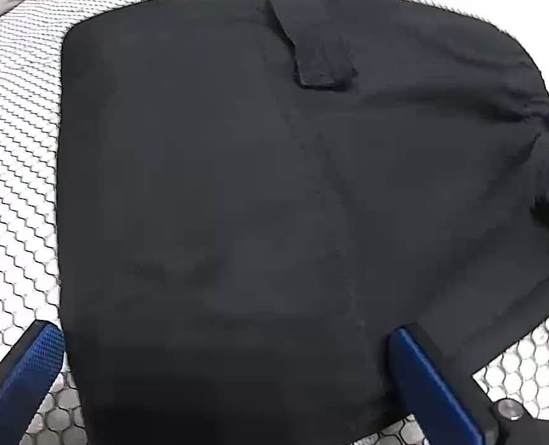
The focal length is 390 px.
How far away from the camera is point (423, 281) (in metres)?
0.128

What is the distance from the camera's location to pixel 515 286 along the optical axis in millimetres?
130

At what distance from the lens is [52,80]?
258mm

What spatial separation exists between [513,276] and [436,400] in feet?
0.251

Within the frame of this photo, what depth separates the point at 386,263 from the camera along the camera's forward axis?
12.8 centimetres

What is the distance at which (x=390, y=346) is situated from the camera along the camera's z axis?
4.46 inches

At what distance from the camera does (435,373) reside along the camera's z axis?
0.087 meters

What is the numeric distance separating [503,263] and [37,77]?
0.339 meters

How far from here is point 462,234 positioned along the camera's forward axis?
0.453 feet

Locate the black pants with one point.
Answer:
[267,208]

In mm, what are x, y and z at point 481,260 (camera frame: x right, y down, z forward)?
(79, 14, 134)

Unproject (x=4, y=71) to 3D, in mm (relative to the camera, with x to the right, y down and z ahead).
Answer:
(-238, -138, 271)

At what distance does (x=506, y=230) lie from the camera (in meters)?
0.141

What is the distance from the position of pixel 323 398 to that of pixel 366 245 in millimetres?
53
